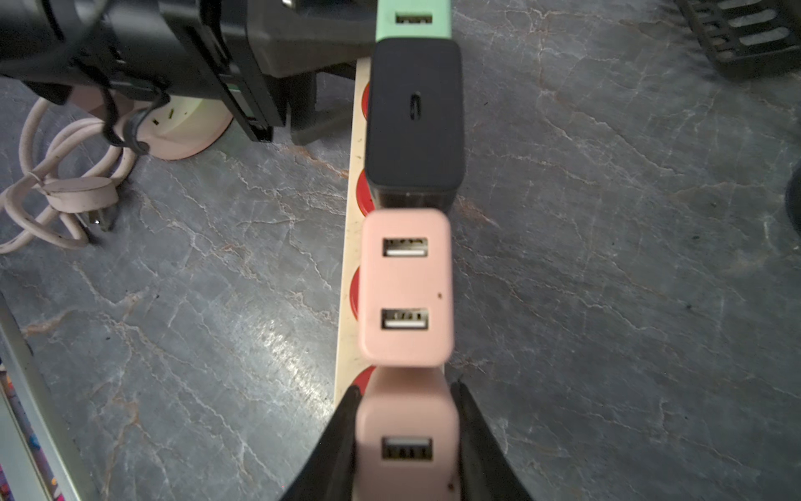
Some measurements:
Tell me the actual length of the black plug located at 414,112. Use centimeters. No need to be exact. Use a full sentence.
Tip to tip, the black plug located at 414,112 measures about 5 cm.
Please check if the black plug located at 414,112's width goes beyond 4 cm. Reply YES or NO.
NO
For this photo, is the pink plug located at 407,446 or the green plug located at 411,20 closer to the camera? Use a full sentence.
Between the pink plug located at 407,446 and the green plug located at 411,20, the one closer to the camera is the pink plug.
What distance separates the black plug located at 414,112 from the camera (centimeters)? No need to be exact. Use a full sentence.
The depth at the black plug located at 414,112 is 8 cm.
